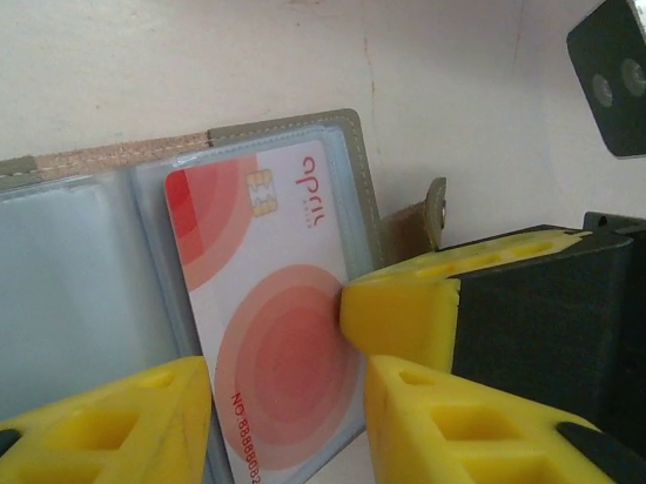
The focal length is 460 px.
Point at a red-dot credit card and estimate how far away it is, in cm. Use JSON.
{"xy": [253, 216], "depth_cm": 11.7}
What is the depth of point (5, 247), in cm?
8.5
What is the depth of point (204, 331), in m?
0.11
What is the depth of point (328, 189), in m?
0.14
